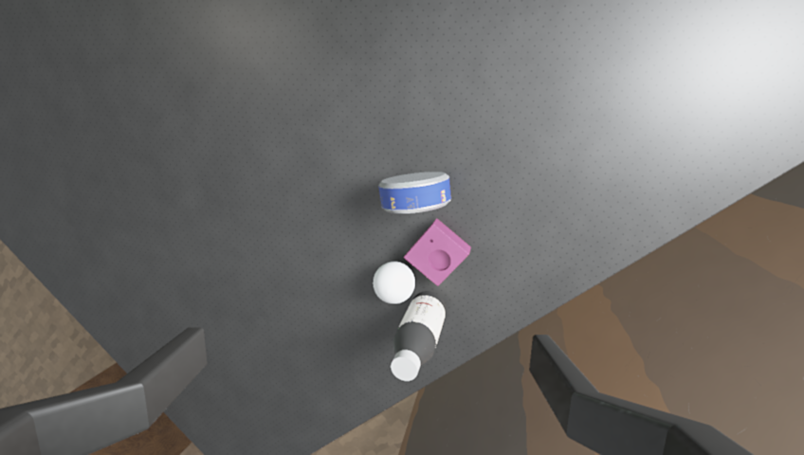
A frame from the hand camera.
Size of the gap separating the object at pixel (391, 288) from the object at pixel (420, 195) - 8.2 centimeters
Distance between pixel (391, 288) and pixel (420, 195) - 14.0 centimeters
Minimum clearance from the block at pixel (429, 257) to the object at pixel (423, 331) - 2.5 centimeters
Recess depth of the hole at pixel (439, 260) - 0.7 centimeters
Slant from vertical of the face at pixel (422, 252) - 90°
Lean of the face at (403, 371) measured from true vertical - 90°
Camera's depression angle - 68°
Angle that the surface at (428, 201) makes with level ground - 33°
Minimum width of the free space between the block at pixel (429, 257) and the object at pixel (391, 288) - 1.0 centimeters
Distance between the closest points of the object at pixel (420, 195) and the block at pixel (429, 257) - 2.9 centimeters
